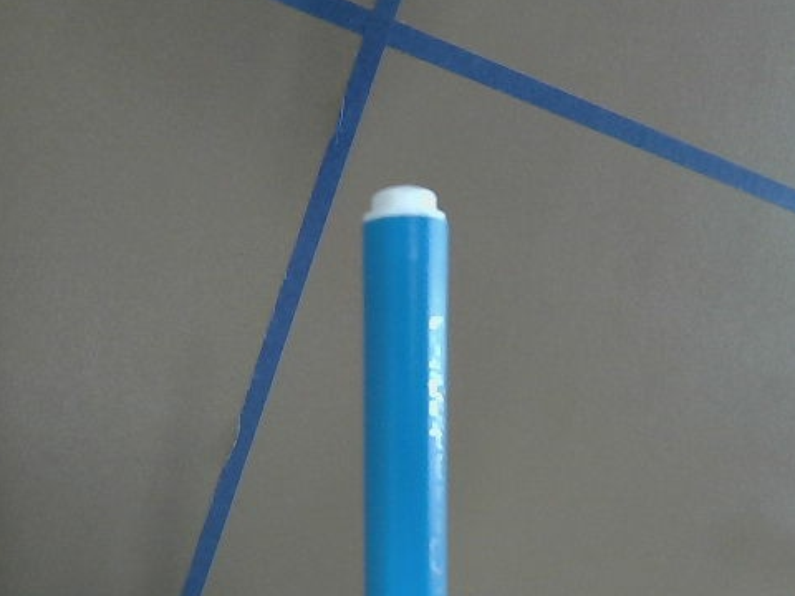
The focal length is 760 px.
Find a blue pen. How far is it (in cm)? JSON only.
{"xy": [404, 229], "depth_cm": 12.4}
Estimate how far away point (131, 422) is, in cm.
35.7
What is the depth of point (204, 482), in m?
0.38
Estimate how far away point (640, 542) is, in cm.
46.6
